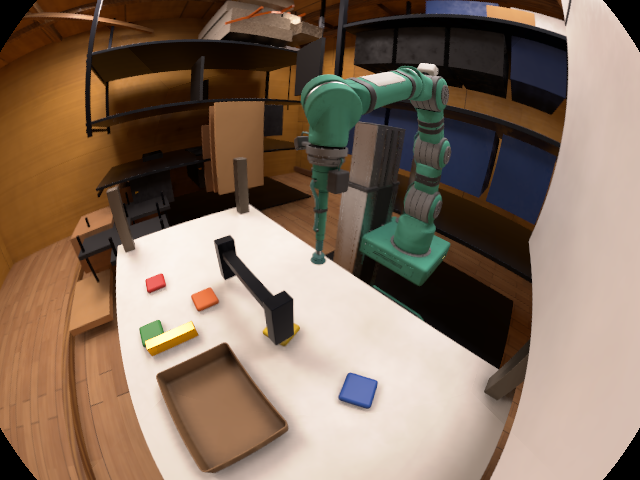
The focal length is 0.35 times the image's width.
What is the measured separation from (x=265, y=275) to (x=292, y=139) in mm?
4132

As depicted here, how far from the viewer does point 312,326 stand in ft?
1.740

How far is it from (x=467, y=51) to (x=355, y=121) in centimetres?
109.5

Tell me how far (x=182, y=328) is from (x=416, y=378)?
1.826 ft

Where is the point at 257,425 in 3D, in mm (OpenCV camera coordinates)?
(-116, 343, 302)

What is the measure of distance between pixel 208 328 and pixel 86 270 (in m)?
1.907

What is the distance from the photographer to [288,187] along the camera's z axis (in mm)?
3448

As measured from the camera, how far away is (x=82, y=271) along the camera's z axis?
53.91 inches

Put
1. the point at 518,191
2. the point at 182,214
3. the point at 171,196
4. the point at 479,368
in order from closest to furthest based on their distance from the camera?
the point at 479,368 < the point at 518,191 < the point at 171,196 < the point at 182,214

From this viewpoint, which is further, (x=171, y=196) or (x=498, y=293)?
(x=171, y=196)

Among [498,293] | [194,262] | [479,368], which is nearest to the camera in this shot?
[479,368]

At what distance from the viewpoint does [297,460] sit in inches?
9.94

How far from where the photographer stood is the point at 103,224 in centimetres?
123.8

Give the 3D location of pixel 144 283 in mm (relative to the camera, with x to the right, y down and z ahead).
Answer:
(-580, 144, 571)

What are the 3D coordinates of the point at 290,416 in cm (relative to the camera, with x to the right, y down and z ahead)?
(-5.6, 33.5, 33.0)

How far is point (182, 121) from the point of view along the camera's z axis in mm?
2625

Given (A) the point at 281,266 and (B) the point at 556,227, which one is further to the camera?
(A) the point at 281,266

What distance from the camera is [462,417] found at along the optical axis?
303 millimetres

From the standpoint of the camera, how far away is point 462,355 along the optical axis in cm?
44.6

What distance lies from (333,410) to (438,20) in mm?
1590

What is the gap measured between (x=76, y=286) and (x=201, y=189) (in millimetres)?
2624

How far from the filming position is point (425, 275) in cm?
71.4

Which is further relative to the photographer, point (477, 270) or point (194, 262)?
point (477, 270)
